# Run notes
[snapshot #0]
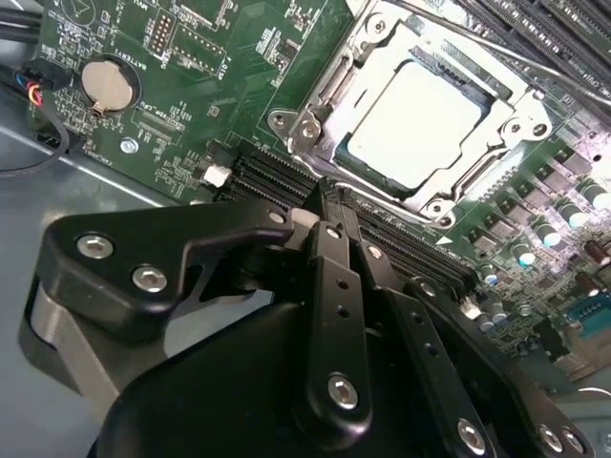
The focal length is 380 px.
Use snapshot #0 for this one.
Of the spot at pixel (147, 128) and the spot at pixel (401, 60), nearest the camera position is the spot at pixel (401, 60).
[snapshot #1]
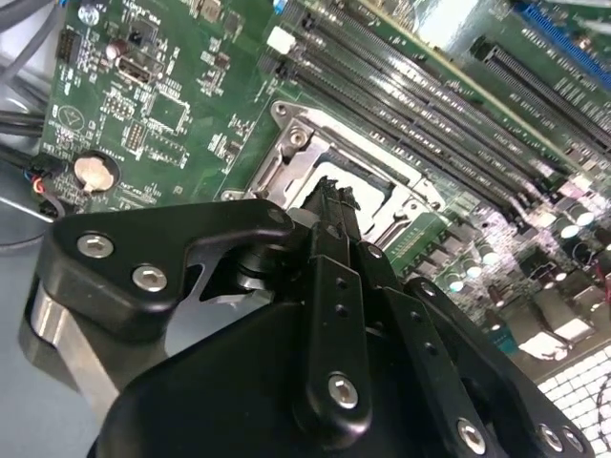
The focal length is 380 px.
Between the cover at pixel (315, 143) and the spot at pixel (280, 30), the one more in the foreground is the spot at pixel (280, 30).
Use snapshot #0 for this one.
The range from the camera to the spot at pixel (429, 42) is 14 centimeters.
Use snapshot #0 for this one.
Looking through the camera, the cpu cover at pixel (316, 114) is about 15 centimeters away.
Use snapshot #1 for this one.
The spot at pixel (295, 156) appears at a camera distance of 18 centimeters.
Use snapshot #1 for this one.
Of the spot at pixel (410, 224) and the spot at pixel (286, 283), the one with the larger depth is the spot at pixel (410, 224).
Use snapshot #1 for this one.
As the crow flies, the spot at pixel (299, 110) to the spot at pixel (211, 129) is 4 centimeters.
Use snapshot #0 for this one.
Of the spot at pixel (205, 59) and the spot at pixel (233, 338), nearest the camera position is the spot at pixel (233, 338).
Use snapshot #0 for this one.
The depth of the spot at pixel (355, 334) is 8 centimeters.
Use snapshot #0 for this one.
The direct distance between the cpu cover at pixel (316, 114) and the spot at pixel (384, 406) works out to 11 centimeters.
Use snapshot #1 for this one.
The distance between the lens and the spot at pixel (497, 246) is 21 centimeters.
